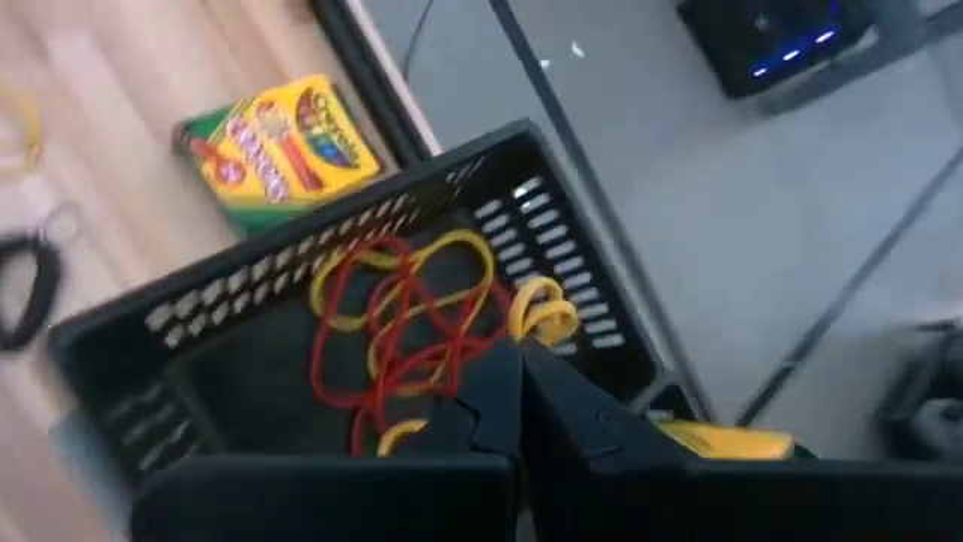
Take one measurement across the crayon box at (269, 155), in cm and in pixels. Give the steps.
True size ~ 9.6 cm
Edges: (206, 183), (353, 120)
Size in the image = sqrt((353 - 206)**2 + (183 - 120)**2) = 160 px
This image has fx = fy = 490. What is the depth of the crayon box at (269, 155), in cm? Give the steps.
Distance = focal length * true size / size in the image = 490 * 9.6 / 160 = 29.4 cm
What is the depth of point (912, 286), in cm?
253.1
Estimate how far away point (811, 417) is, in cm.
192.4
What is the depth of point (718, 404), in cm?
167.8
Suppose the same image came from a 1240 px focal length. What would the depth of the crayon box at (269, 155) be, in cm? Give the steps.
Distance = focal length * true size / size in the image = 1240 * 9.6 / 160 = 74.4 cm
